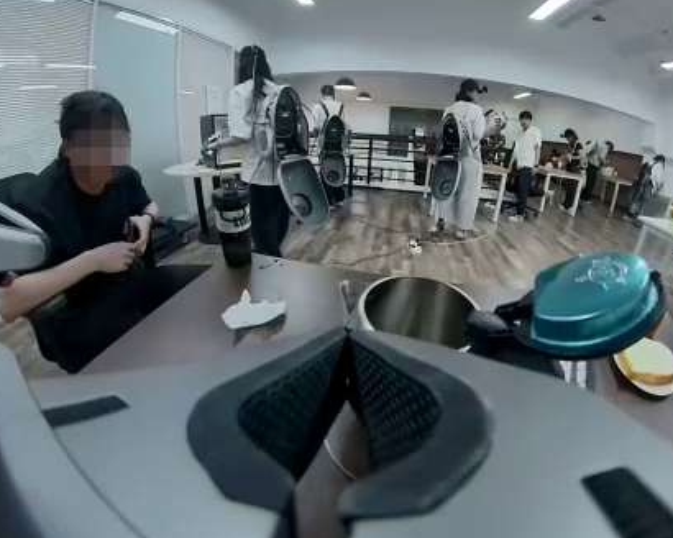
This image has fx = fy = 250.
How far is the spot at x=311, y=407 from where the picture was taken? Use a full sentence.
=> The range from the camera to the spot at x=311, y=407 is 9.0 cm.
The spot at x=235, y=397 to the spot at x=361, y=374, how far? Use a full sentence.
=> A straight line from the spot at x=235, y=397 to the spot at x=361, y=374 would be 5.5 cm long.
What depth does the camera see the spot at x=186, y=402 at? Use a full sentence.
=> The z-distance from the camera to the spot at x=186, y=402 is 5.5 cm.
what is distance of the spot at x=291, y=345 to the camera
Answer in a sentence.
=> The distance between the camera and the spot at x=291, y=345 comes out to 9.6 cm.
